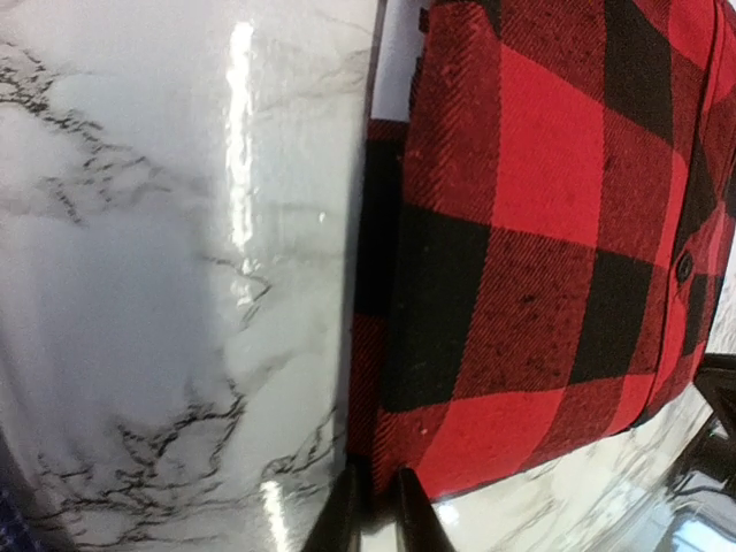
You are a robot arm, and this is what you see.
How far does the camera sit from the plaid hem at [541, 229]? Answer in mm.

81

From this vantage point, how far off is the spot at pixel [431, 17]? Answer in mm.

66

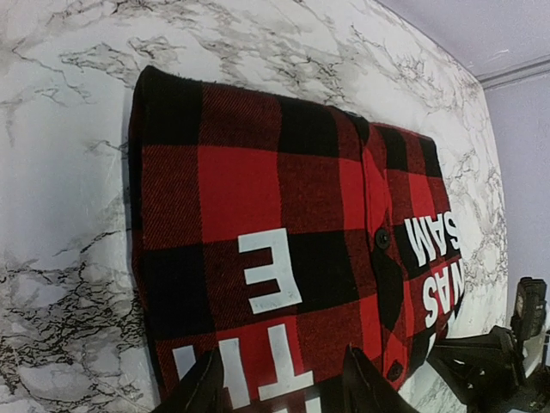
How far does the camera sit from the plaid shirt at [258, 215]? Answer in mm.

126

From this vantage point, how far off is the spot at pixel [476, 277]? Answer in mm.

367

